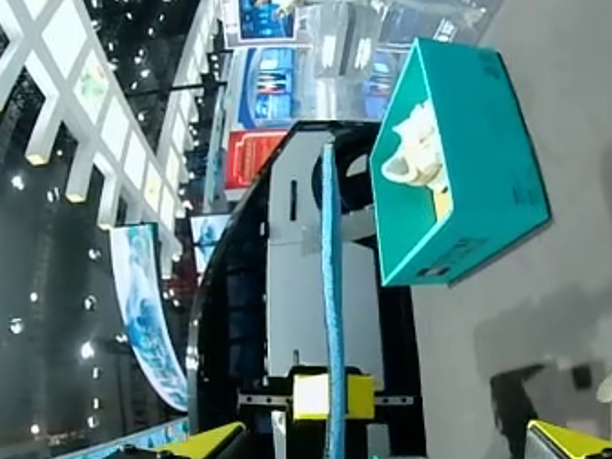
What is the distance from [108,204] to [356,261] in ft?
17.431

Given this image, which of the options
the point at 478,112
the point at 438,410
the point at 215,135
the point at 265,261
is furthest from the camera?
the point at 215,135

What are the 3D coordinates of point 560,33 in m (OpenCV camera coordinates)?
(0.295, -0.265, 0.364)

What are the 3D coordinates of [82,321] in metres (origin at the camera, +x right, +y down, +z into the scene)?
(-3.830, 1.325, 5.600)

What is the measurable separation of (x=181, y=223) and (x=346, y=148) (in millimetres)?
4341

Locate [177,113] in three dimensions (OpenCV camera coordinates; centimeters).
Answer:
(-261.8, -234.0, 722.2)

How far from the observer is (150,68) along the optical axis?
690.5cm

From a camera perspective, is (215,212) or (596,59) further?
(215,212)

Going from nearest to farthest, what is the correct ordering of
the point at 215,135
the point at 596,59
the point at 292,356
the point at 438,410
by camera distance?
the point at 596,59 → the point at 438,410 → the point at 292,356 → the point at 215,135

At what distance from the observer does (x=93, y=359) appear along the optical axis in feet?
18.484

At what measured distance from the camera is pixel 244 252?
2899 mm

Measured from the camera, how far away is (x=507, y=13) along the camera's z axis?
0.481m

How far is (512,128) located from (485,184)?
0.379 ft

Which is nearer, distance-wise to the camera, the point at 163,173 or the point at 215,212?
the point at 215,212

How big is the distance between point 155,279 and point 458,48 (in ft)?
20.381

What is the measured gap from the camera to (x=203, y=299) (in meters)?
2.777

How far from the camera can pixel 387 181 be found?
0.834 meters

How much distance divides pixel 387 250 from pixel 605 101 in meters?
0.527

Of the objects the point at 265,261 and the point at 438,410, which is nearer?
the point at 438,410

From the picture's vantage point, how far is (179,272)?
622.8 centimetres

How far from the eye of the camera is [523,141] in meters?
0.452

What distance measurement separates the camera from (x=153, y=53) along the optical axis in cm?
694.3

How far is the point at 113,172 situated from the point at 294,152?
4666 mm
